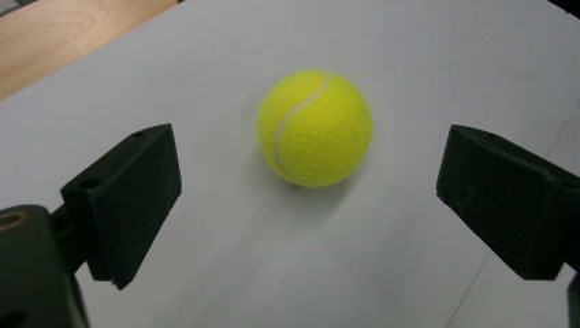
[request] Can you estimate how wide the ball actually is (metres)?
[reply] 0.062 m
